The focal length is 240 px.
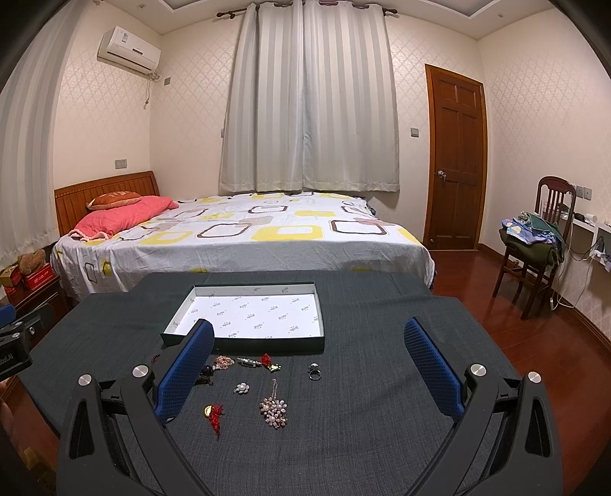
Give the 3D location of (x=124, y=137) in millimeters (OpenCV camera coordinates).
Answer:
(-1753, -1131, 1480)

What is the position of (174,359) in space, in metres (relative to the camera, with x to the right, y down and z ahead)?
(-0.052, 0.040, 0.073)

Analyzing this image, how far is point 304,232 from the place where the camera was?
874mm

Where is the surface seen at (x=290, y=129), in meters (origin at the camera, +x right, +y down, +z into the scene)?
(-0.163, -1.111, 1.838)

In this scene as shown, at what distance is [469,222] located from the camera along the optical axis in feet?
7.22

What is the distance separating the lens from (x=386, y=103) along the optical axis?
1.74m

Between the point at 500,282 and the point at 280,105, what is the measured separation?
2326 millimetres

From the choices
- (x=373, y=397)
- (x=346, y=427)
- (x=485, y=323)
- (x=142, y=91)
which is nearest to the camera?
(x=346, y=427)

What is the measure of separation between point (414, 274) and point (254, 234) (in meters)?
0.59

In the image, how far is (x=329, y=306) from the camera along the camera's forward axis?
54.3cm

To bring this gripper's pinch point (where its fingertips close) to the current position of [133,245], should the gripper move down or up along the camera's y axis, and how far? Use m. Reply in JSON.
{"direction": "up", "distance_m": 0.085}

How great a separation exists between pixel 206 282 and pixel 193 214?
2.952 feet

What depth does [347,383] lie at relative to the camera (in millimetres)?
333

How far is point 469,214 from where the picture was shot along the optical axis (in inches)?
85.45

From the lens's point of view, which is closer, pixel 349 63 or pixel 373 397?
pixel 373 397

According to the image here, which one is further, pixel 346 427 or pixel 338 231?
pixel 338 231

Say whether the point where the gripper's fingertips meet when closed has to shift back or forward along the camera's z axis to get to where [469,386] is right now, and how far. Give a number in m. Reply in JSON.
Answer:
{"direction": "back", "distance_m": 0.071}

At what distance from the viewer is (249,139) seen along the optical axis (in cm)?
189.5

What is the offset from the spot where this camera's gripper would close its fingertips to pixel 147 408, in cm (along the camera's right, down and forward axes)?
(-4.9, 0.9, -8.3)

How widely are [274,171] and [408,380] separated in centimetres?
196.8

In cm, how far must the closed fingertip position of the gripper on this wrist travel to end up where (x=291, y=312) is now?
40.4

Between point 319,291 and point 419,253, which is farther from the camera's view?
point 419,253

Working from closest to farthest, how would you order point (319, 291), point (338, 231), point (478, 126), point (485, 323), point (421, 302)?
point (421, 302), point (319, 291), point (338, 231), point (485, 323), point (478, 126)

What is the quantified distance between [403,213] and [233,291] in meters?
2.04

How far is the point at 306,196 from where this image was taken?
189.1 centimetres

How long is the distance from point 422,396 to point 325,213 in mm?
1028

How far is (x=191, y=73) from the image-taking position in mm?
1642
